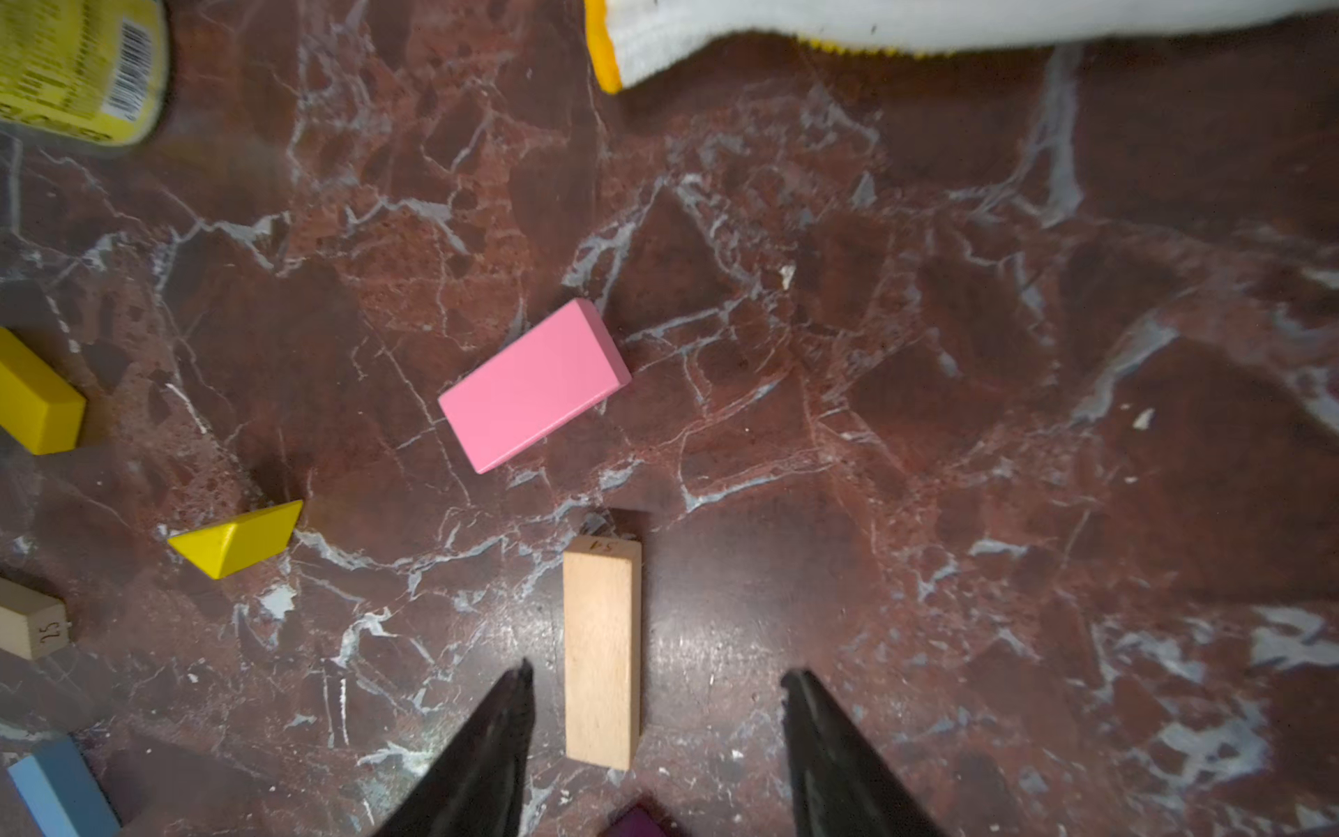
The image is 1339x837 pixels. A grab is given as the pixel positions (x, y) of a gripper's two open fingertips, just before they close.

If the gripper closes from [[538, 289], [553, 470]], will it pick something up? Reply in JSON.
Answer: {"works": true}

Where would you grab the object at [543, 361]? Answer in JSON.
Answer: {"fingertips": [[504, 318], [577, 457]]}

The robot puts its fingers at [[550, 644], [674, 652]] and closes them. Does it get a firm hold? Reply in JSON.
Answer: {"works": true}

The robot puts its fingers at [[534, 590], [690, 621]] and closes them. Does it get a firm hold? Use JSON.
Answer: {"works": true}

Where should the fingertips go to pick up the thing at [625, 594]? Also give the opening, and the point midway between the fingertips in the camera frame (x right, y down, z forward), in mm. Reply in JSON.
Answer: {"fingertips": [[550, 633], [671, 654]], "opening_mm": 47, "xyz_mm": [-17, 78, 174]}

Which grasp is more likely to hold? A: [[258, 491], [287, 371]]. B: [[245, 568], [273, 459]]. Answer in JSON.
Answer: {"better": "B", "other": "finger_hits_object"}

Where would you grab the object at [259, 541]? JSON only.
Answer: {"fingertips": [[247, 482], [284, 579]]}

